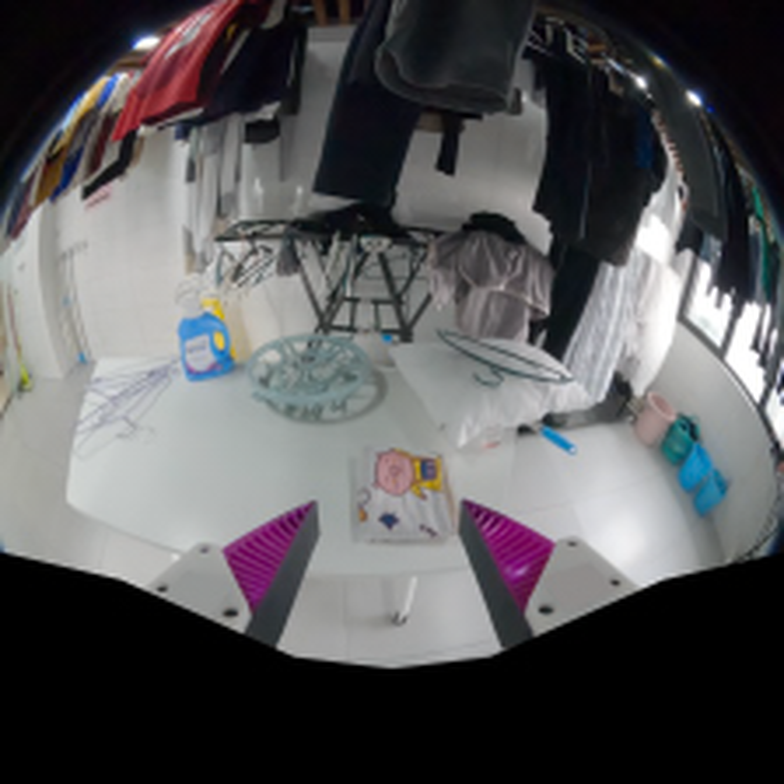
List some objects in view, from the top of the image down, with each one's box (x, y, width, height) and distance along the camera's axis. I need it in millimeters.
- black drying rack: [217, 220, 227, 123], 1067 mm
- gray shirt: [427, 231, 126, 112], 1158 mm
- black pants: [536, 238, 66, 122], 1181 mm
- white garment: [564, 248, 84, 154], 1543 mm
- blue detergent bottle: [178, 290, 56, 92], 701 mm
- wire clothes hanger: [438, 329, 136, 59], 655 mm

